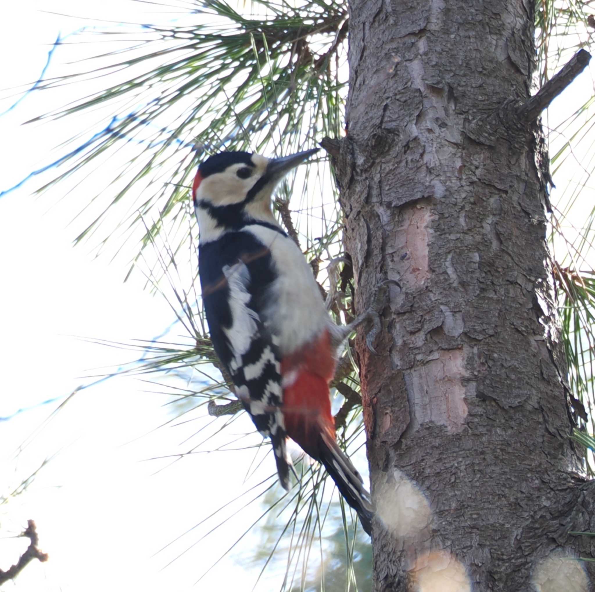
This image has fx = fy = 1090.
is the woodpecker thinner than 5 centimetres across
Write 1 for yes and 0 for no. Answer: 0
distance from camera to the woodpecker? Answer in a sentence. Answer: The distance from the camera to the woodpecker is 59.2 centimetres.
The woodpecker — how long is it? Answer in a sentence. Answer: The estimated length of the woodpecker is 21.8 centimetres.
